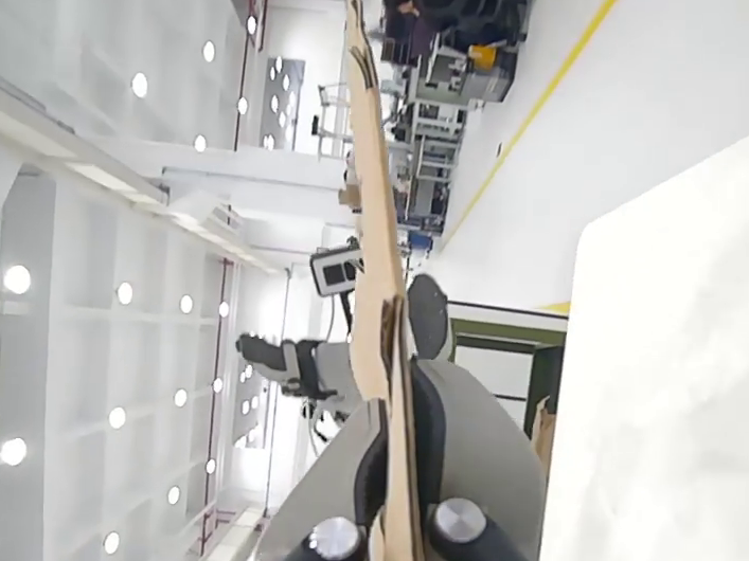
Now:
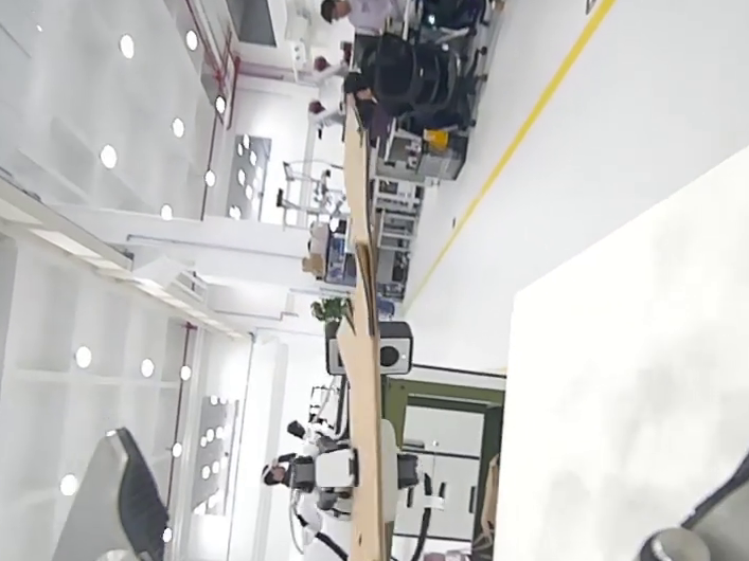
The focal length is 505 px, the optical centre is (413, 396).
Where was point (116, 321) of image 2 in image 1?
[154, 256]
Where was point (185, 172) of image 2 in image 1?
[217, 99]
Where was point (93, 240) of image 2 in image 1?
[129, 174]
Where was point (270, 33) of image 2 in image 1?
out of view
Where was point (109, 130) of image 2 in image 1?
[140, 57]
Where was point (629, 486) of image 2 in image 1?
[705, 441]
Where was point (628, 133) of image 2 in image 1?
[697, 49]
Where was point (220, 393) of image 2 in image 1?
[258, 329]
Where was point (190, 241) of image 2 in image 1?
[224, 173]
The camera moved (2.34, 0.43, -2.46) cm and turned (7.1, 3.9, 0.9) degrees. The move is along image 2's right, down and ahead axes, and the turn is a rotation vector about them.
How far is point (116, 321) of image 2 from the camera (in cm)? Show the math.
Same point in image 1: (154, 256)
Lens distortion: small
Without the rotation = (154, 256) rotated by (-7.1, -3.9, -0.9) degrees = (115, 322)
Shift in x = 115 - 116 = -1 px, too small to triangulate
Depth ~ 632.1 cm
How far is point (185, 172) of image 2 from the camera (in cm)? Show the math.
Same point in image 1: (217, 99)
Lens distortion: too large to triangulate
Depth ~ 695.0 cm
